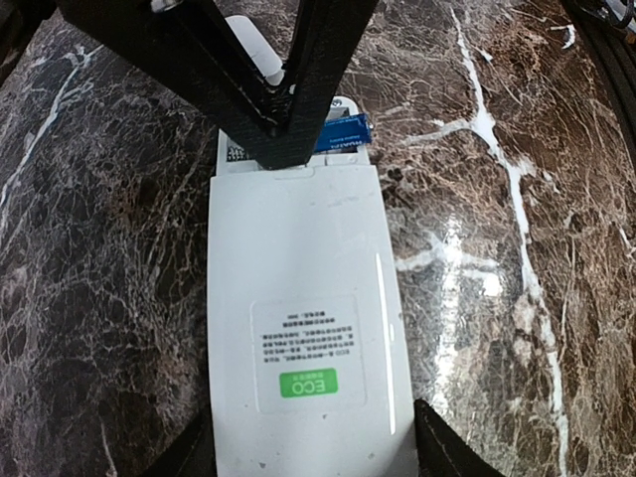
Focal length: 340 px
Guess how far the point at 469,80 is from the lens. 15 centimetres.
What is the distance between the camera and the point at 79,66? Its depth is about 15 centimetres.
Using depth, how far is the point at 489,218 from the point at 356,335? Around 7 centimetres, point to point.
